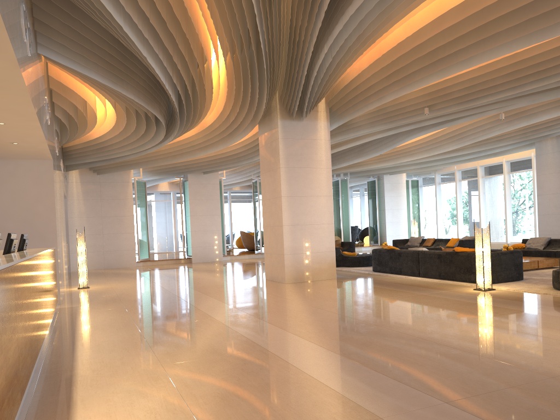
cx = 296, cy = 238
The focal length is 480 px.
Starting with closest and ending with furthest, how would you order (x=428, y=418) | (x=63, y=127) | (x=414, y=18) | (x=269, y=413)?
(x=428, y=418)
(x=269, y=413)
(x=414, y=18)
(x=63, y=127)

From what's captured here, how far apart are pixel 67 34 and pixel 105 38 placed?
657 millimetres

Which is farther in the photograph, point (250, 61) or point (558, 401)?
point (250, 61)

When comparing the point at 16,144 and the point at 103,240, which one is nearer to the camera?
the point at 16,144

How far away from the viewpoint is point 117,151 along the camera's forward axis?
13.8 metres

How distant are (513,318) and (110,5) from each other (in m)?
5.65

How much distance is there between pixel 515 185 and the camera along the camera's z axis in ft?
63.2

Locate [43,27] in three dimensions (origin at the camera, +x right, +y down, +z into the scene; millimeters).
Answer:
(-3063, -2550, 5864)

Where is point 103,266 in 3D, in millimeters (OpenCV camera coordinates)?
(-7228, 1070, 18146)

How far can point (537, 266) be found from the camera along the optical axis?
1073cm

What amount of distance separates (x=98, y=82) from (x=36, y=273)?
4.44 metres

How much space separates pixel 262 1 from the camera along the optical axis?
5.52 m

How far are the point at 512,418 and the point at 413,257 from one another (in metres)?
7.77

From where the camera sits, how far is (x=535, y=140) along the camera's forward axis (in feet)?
48.7

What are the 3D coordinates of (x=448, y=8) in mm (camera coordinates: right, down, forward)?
(1969, -2975, 6285)

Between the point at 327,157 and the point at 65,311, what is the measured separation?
6.14 metres

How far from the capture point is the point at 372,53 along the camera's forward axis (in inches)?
322

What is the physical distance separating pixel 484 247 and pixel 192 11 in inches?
224

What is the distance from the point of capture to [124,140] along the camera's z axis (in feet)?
43.3

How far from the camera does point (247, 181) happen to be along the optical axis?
2411 cm

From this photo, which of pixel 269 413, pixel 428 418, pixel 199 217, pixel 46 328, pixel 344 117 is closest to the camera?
pixel 428 418

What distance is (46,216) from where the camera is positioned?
28.2 feet

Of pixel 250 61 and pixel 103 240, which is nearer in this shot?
pixel 250 61
